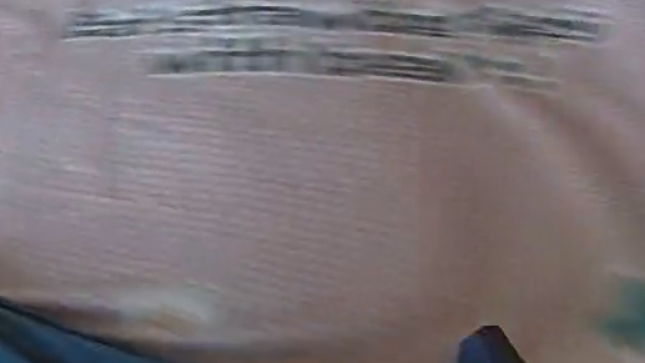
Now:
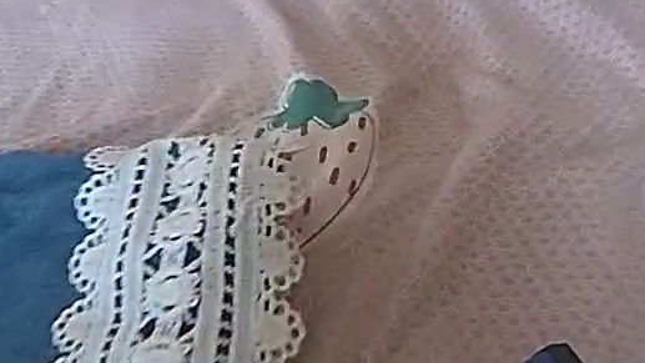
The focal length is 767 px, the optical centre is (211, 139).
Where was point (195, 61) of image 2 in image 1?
[487, 221]
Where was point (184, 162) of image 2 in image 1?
out of view
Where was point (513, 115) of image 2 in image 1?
out of view
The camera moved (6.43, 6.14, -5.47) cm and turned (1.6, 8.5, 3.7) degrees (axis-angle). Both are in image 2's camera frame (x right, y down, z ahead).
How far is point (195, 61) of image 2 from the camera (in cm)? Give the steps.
Same point in image 1: (487, 221)
Lens distortion: too large to triangulate
Depth by eye ~ 31.1 cm
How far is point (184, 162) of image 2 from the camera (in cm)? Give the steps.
Same point in image 1: out of view, so can't triangulate
Depth by eye ~ 21.6 cm
